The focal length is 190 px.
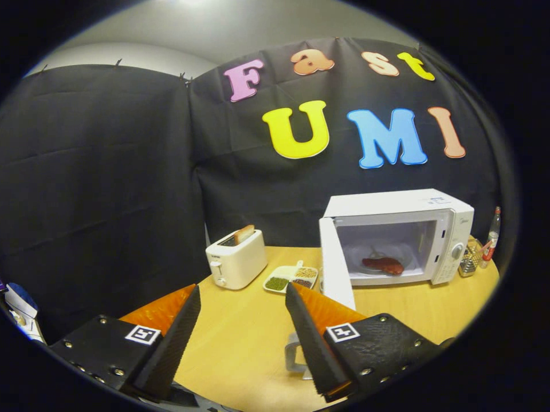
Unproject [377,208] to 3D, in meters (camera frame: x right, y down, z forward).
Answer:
(0.245, 0.004, 0.398)

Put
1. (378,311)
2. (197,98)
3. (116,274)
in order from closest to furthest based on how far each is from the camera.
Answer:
1. (378,311)
2. (116,274)
3. (197,98)

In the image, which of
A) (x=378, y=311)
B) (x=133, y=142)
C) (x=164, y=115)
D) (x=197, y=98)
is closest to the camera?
(x=378, y=311)

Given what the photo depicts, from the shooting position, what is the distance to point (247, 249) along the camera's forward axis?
1.772ft

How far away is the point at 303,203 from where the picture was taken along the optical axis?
84.6 centimetres

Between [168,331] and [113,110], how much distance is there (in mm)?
957

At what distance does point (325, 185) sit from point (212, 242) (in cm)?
71.9

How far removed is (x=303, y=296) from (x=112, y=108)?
0.99 meters

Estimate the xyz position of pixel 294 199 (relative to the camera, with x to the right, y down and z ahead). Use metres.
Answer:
(0.091, -0.032, 0.856)

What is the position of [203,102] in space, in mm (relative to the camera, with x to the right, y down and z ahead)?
(-386, -707, 879)

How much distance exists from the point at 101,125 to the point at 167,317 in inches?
34.58

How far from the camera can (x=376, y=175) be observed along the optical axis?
72.8cm

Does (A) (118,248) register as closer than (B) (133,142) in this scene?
Yes

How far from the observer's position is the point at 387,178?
70.9cm

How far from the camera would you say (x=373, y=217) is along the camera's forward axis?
361 mm

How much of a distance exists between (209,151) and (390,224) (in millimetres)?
899

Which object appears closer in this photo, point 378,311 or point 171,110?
point 378,311

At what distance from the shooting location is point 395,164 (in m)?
0.69

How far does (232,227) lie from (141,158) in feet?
1.99

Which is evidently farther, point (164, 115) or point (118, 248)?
point (164, 115)

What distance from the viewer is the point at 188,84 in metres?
0.88

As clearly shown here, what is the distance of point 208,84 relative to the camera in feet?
2.81

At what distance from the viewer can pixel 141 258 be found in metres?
0.62
